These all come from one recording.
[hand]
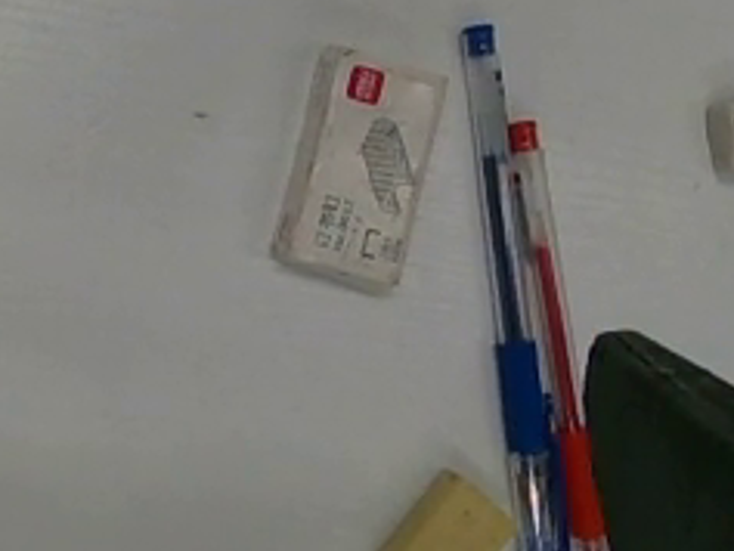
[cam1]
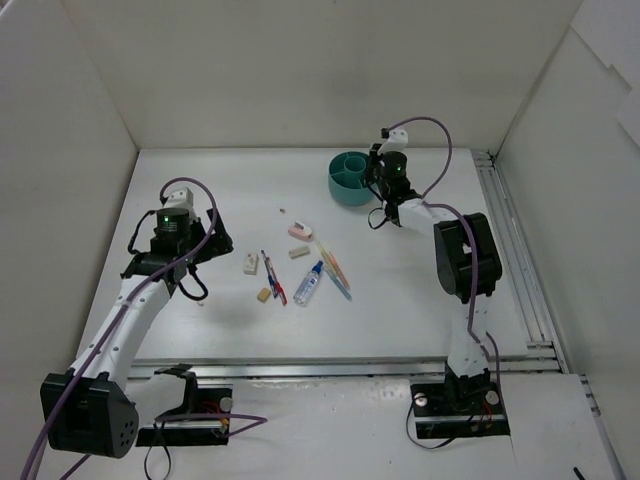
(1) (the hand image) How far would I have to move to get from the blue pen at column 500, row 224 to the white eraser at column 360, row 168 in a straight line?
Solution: 4.7 cm.
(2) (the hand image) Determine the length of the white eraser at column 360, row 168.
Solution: 5.4 cm.
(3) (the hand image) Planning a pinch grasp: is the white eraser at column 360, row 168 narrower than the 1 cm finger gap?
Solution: No.
